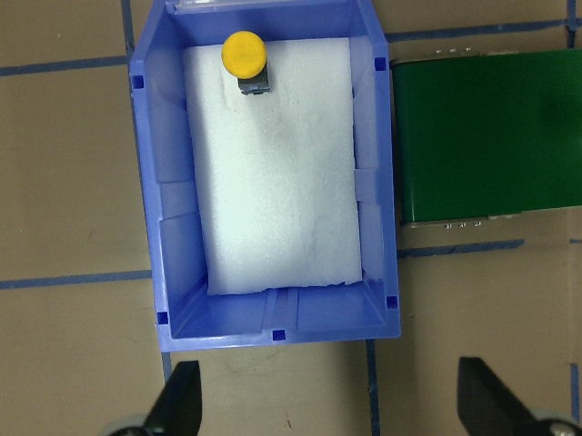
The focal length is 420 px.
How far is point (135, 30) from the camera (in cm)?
45.5
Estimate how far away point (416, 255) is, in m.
0.48
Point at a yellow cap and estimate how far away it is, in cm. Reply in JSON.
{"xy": [243, 49], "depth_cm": 35.1}
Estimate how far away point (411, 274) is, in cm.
48.0
